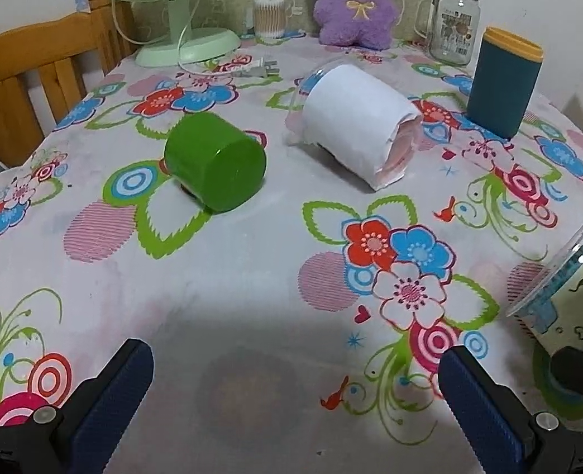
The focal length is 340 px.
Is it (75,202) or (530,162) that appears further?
(530,162)

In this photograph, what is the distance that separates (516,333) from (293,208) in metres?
0.156

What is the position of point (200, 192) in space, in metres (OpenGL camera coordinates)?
(-0.053, 0.026, -0.196)

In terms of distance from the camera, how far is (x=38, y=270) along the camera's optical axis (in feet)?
0.598

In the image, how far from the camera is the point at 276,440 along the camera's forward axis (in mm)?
124

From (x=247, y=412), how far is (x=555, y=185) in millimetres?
318

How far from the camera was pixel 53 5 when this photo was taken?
17.49 inches

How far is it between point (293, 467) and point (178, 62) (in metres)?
0.492

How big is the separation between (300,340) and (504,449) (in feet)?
0.357

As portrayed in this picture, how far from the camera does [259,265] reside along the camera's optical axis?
7.46 inches

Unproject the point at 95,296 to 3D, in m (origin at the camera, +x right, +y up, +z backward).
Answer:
(-0.112, -0.033, -0.171)

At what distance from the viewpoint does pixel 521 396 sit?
0.129 metres

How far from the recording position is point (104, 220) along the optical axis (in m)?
0.214

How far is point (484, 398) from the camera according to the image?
2.97 inches

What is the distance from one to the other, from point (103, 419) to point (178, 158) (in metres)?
0.163

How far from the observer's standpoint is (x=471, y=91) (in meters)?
0.309

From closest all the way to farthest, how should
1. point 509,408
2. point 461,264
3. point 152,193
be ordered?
point 509,408 < point 461,264 < point 152,193

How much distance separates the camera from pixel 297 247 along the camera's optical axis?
19.8cm

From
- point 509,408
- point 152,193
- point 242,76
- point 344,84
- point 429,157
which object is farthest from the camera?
point 242,76

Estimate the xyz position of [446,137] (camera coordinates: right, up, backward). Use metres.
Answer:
(0.145, 0.094, -0.291)

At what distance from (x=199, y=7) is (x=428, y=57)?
42.0 centimetres

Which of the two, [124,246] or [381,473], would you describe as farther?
[124,246]

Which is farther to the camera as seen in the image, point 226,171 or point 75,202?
point 75,202
